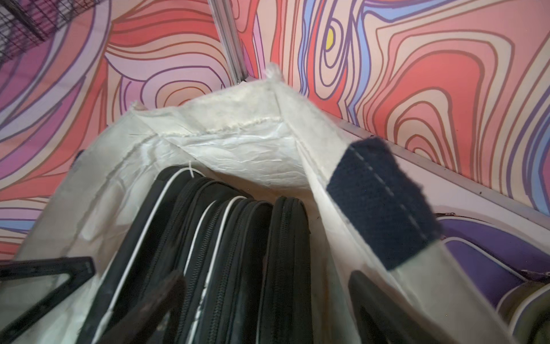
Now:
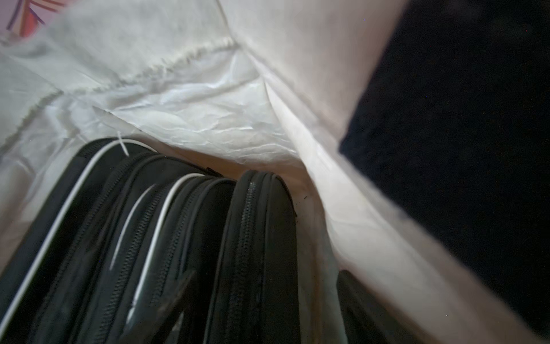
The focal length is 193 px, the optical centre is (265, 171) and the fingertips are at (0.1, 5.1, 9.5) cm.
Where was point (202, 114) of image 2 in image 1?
[247, 151]
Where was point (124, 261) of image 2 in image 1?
[197, 255]
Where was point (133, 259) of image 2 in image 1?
[204, 254]
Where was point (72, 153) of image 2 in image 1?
[150, 176]
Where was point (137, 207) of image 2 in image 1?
[204, 219]
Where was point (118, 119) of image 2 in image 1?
[183, 152]
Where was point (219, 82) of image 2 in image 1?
[268, 136]
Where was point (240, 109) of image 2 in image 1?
[276, 147]
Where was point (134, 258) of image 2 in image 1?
[204, 254]
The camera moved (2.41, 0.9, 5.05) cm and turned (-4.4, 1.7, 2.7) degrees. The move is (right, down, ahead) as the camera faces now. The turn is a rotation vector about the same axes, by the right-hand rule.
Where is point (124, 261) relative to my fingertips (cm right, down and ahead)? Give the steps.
Match in image 1: (197, 255)
Lens distortion: small
Without the rotation = (197, 255) rotated by (4.4, -1.7, -2.7) degrees = (196, 242)
Parallax in x = 196 - 124 = 72 px
Pixels from centre = 196 - 265 = -69 px
Depth = (focal length * move right - pixels from centre * move ahead) / parallax = (193 * 2.41 - (-69) * 5.05) / 72 = (465.13 - (-348.45)) / 72 = 813.58 / 72 = 11.3 cm
Right of the camera ~ -8.3 cm
Down from the camera ~ 4.9 cm
From the fingertips = (right, down, depth) - fingertips = (-8.3, 4.9, 11.3) - (0.1, 5.1, 9.5) = (-8.4, -0.2, 1.8) cm
Would closing now pinch that exact spot? no
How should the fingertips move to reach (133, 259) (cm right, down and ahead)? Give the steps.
Match in image 1: (204, 254)
Lens distortion: small
Without the rotation = (204, 254) rotated by (4.4, -1.7, -2.7) degrees = (203, 240)
Parallax in x = 203 - 133 = 70 px
Pixels from centre = 203 - 265 = -62 px
Depth = (focal length * move right - pixels from centre * move ahead) / parallax = (193 * 2.41 - (-62) * 5.05) / 70 = (465.13 - (-313.1)) / 70 = 778.23 / 70 = 11.1 cm
Right of the camera ~ -7.6 cm
Down from the camera ~ 4.7 cm
From the fingertips = (right, down, depth) - fingertips = (-7.6, 4.7, 11.1) - (0.1, 5.1, 9.5) = (-7.7, -0.4, 1.6) cm
Would closing now pinch that exact spot? no
